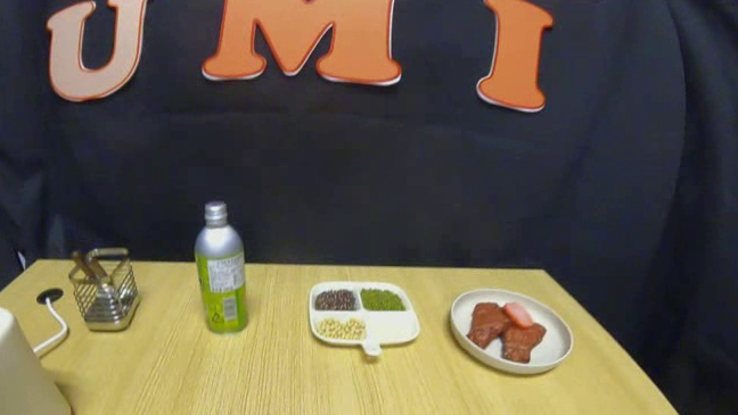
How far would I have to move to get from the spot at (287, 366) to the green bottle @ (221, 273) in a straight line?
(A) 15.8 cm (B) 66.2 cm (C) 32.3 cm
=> (A)
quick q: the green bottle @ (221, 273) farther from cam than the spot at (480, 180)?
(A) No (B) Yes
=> (A)
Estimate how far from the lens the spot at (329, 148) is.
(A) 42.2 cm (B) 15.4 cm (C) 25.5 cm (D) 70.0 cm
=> (D)
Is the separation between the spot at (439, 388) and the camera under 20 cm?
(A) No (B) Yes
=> (A)
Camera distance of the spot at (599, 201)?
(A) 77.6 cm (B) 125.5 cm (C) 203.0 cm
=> (A)
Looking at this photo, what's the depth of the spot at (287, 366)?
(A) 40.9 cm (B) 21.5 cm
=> (A)
